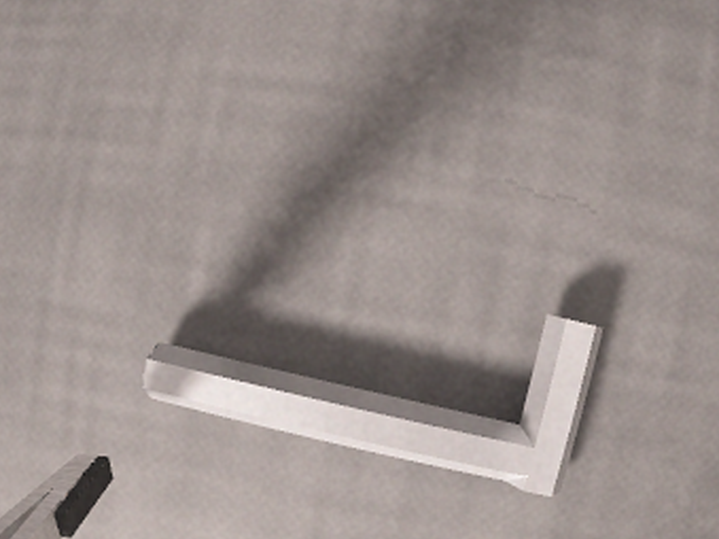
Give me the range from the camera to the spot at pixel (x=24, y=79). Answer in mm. about 121 mm
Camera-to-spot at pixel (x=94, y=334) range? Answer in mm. about 119 mm
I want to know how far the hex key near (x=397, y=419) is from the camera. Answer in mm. about 105 mm
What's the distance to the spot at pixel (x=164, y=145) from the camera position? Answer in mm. about 118 mm
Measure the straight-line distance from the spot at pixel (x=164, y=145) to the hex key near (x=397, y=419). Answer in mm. about 63 mm
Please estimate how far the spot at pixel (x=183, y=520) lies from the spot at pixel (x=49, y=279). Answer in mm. about 51 mm
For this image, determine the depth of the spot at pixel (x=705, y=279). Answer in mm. about 110 mm
